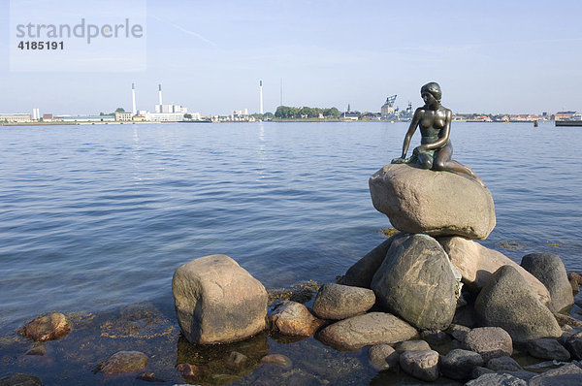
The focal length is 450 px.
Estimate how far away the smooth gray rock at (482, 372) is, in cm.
624.2
